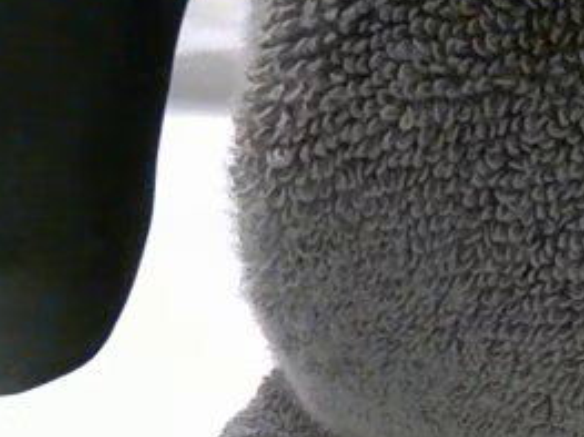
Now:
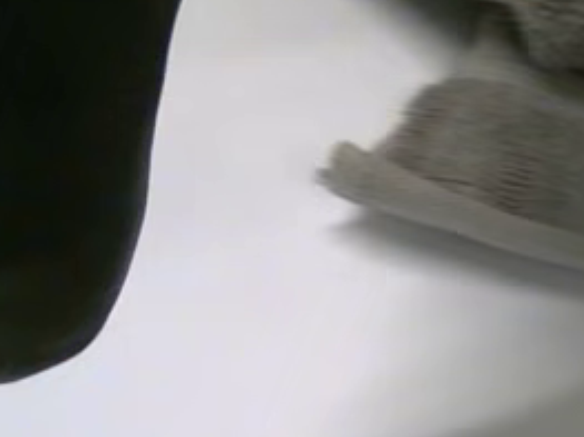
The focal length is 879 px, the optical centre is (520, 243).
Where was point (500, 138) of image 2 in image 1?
out of view
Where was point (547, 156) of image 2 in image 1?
out of view
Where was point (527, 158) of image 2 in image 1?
out of view
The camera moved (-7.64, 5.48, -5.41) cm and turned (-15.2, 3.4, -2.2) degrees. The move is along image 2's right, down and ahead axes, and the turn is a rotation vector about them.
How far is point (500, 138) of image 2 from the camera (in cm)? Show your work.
In image 1: out of view, so can't triangulate
Depth ≈ 22.7 cm
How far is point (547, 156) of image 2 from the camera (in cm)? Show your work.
In image 1: out of view, so can't triangulate
Depth ≈ 22.6 cm
